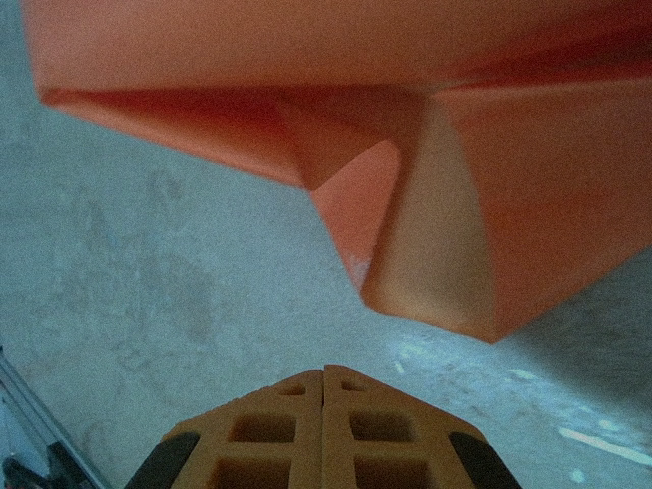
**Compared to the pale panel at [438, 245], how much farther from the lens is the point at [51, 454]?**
In this image, the point at [51, 454] is behind the pale panel at [438, 245] by roughly 29.4 cm.

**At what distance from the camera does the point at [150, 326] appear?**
The point at [150, 326] appears at a camera distance of 23.1 cm.

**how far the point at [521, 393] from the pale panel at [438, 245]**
distance from the point at [521, 393] to the pale panel at [438, 245] is roughly 4.5 cm

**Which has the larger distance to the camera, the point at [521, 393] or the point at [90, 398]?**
Seen from the camera, of the point at [521, 393] and the point at [90, 398] the further one is the point at [90, 398].

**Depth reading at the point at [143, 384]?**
The point at [143, 384] lies at roughly 25.0 cm from the camera.

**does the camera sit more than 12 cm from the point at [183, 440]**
no

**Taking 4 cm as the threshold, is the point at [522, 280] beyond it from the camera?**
yes

